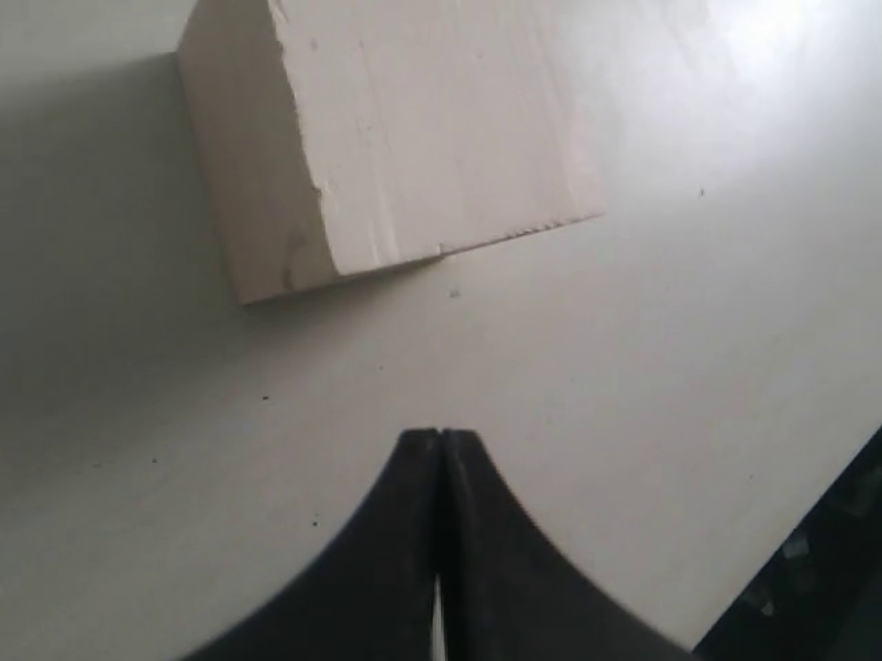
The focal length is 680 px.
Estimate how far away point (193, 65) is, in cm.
18.8
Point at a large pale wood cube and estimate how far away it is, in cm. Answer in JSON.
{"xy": [379, 131], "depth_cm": 14.3}
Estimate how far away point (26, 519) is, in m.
0.174
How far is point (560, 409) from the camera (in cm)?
26.5
